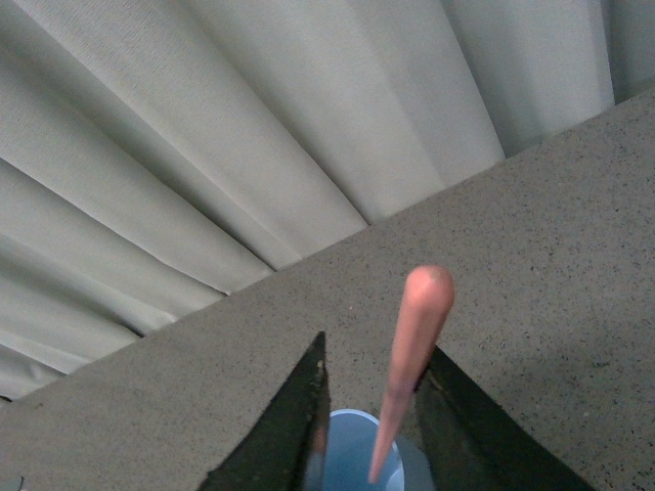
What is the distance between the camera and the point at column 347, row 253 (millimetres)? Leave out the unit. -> 479
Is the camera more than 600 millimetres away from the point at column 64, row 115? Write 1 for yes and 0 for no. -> 0
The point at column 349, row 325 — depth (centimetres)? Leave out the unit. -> 42.0
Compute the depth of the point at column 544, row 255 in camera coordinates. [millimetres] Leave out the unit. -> 343
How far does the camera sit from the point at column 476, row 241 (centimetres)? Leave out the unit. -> 38.9
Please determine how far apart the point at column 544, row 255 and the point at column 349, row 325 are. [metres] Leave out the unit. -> 0.194
